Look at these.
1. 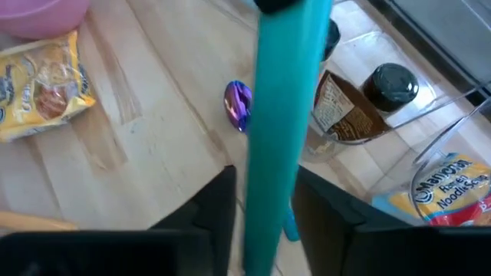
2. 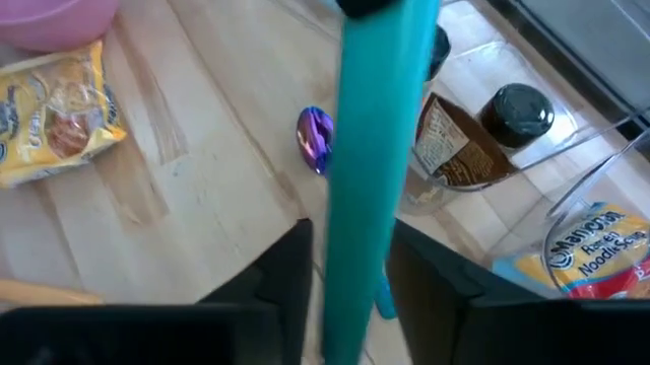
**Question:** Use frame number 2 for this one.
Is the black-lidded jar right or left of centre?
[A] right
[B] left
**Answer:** A

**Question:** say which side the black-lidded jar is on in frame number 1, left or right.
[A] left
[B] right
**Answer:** B

